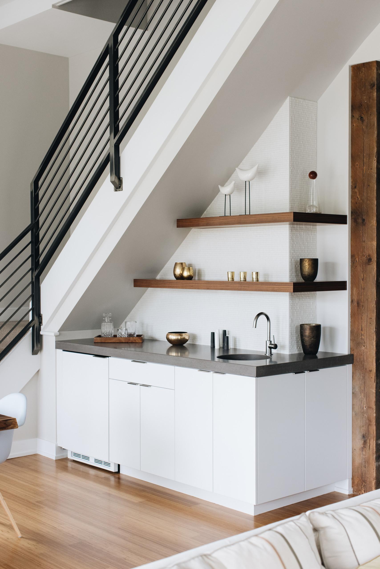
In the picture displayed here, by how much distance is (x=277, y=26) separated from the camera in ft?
10.8

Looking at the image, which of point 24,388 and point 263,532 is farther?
point 24,388

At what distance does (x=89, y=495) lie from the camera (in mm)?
3879

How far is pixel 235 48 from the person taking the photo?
336 cm

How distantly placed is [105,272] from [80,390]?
0.92 meters

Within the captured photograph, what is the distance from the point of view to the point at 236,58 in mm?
3350

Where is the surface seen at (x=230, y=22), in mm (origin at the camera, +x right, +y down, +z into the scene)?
(220, -1418, 3342)

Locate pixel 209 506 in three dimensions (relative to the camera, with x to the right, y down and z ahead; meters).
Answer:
(0.12, 1.32, 3.66)

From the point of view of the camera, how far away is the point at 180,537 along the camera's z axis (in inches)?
126

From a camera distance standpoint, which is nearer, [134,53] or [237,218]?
[237,218]

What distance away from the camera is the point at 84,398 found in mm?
4543

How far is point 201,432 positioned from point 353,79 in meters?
2.38

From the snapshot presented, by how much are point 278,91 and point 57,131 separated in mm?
3202

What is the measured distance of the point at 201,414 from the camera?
3740 millimetres

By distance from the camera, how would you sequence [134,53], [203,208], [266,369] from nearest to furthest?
[266,369] < [203,208] < [134,53]

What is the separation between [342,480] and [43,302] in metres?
2.50

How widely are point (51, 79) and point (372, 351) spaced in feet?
13.9

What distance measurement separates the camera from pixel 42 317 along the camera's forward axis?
188 inches

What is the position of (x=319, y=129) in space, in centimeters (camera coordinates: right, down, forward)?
(85, -102, 406)

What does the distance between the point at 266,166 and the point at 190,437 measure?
71.2 inches

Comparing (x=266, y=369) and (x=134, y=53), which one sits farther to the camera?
(x=134, y=53)

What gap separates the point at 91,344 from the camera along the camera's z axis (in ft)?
15.0

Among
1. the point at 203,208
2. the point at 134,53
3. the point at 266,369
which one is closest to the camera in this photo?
the point at 266,369
